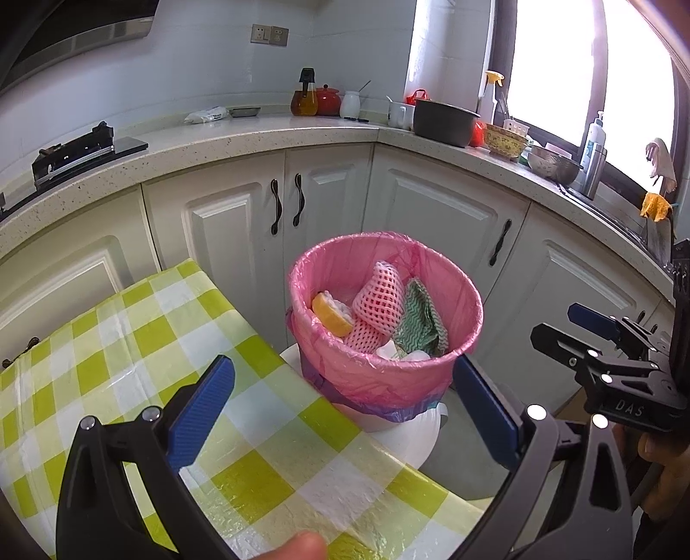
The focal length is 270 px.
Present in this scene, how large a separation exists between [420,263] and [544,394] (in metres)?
0.668

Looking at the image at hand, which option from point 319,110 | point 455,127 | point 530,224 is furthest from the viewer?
point 319,110

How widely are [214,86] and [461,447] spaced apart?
5.186ft

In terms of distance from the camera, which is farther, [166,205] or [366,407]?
[166,205]

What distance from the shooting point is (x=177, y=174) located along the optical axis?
1.132ft

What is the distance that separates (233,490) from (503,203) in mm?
694

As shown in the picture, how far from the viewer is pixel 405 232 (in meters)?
0.749

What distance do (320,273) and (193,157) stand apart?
273 millimetres

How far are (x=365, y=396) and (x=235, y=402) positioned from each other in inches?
5.41

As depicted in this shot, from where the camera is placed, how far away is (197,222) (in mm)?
425

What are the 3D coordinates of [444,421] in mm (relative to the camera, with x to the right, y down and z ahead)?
(203, 277, 454)

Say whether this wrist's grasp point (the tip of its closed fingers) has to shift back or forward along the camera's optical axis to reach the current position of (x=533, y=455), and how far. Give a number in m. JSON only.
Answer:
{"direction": "back", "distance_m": 0.083}

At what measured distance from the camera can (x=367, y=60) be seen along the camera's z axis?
74.0 cm

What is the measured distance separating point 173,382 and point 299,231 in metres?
0.487

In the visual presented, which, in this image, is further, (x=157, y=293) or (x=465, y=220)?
(x=465, y=220)

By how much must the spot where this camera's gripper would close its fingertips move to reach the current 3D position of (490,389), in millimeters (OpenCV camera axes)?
(53, 3, -51)

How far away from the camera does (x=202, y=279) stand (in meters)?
0.384

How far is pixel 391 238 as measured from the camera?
0.399 meters

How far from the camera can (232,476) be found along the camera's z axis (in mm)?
180

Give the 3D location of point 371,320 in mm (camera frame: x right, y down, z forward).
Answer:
(39, 51, 375)

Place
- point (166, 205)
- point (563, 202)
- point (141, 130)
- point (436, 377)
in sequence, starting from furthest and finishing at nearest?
point (141, 130)
point (563, 202)
point (166, 205)
point (436, 377)

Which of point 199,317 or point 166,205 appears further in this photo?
point 166,205

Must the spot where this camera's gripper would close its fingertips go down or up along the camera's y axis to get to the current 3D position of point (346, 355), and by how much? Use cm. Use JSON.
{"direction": "down", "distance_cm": 2.7}

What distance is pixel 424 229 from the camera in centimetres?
70.2

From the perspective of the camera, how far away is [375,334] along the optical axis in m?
0.382

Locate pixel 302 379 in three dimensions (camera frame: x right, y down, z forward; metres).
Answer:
(-0.045, 0.106, 0.281)

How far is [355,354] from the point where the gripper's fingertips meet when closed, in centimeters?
9.9
